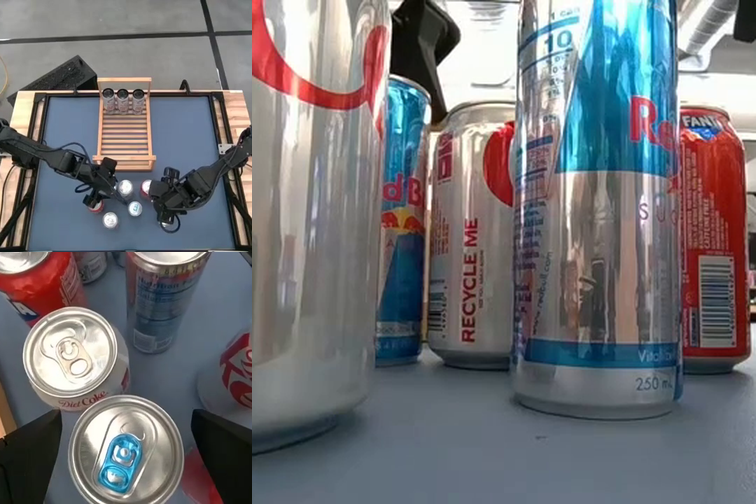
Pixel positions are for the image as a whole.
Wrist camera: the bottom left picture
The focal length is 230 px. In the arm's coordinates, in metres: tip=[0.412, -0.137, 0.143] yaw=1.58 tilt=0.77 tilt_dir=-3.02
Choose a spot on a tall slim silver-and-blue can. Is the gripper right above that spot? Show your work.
Tall slim silver-and-blue can: pixel (164, 297)
Where the gripper would land: (126, 420)
Gap right in the image ≈ 0.029 m
Gap up in the image ≈ 0.085 m
Image right, in the arm's axes = (cos(yaw), sin(yaw)) = (cos(1.58), sin(1.58)) = (-0.009, 1.000)
Image up, in the arm's axes = (-sin(yaw), cos(yaw)) = (-1.000, -0.009)
Move = gap right × image right + gap up × image up = 0.029 × (-0.009, 1.000) + 0.085 × (-1.000, -0.009) = (-0.085, 0.028) m
New position = tip + move = (0.412, -0.137) + (-0.085, 0.028) = (0.327, -0.109) m
Distance to move = √((-0.085)² + 0.028²) = 0.089 m
Lined up (within 0.02 m)? 0.089 ≥ 0.02, so no
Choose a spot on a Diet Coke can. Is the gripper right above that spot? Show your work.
Diet Coke can: pixel (77, 357)
Where the gripper would land: (126, 420)
Gap right in the image ≈ -0.026 m
Gap up in the image ≈ 0.036 m
Image right, in the arm's axes = (cos(yaw), sin(yaw)) = (cos(1.58), sin(1.58)) = (-0.009, 1.000)
Image up, in the arm's axes = (-sin(yaw), cos(yaw)) = (-1.000, -0.009)
Move = gap right × image right + gap up × image up = -0.026 × (-0.009, 1.000) + 0.036 × (-1.000, -0.009) = (-0.036, -0.026) m
New position = tip + move = (0.412, -0.137) + (-0.036, -0.026) = (0.376, -0.163) m
Distance to move = √((-0.036)² + (-0.026)²) = 0.044 m
Lined up (within 0.02 m)? 0.044 ≥ 0.02, so no
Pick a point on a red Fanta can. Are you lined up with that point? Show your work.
Red Fanta can: pixel (31, 280)
Where the gripper would land: (126, 420)
Gap right in the image ≈ -0.060 m
Gap up in the image ≈ 0.098 m
Image right, in the arm's axes = (cos(yaw), sin(yaw)) = (cos(1.58), sin(1.58)) = (-0.009, 1.000)
Image up, in the arm's axes = (-sin(yaw), cos(yaw)) = (-1.000, -0.009)
Move = gap right × image right + gap up × image up = -0.060 × (-0.009, 1.000) + 0.098 × (-1.000, -0.009) = (-0.097, -0.061) m
New position = tip + move = (0.412, -0.137) + (-0.097, -0.061) = (0.315, -0.198) m
Distance to move = √((-0.097)² + (-0.061)²) = 0.115 m
Lined up (within 0.02 m)? 0.115 ≥ 0.02, so no
